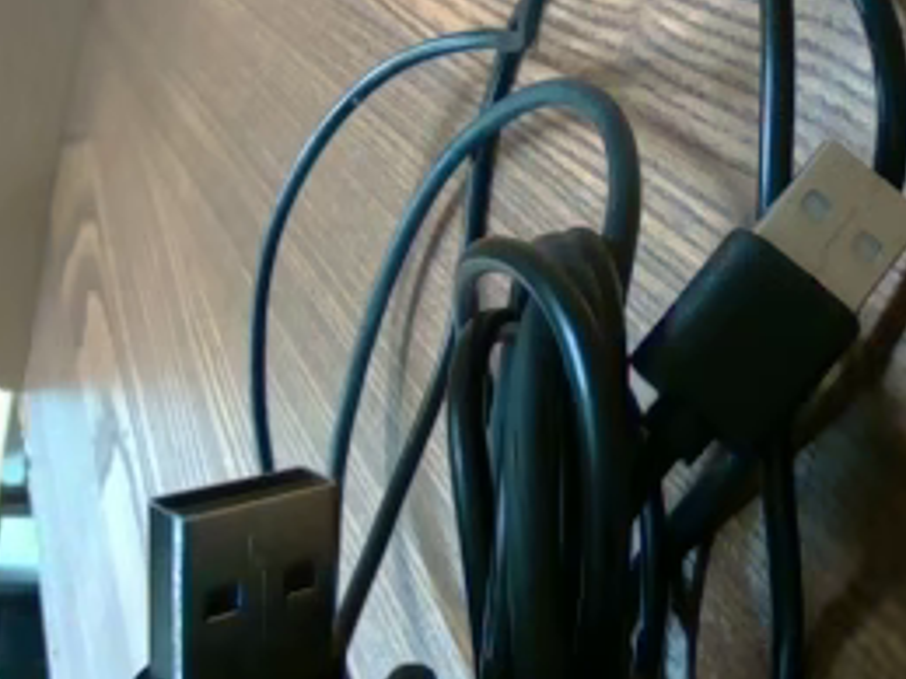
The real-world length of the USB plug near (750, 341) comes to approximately 3.1 cm.
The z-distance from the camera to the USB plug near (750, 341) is 10.2 cm.
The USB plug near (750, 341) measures 1.4 cm across.
